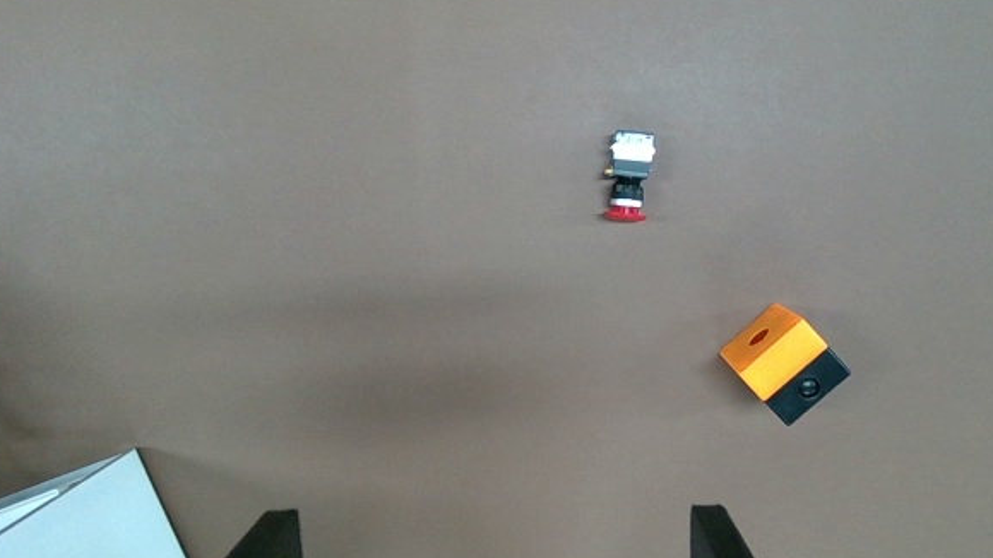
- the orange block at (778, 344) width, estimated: 70 mm
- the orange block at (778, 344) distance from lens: 553 mm
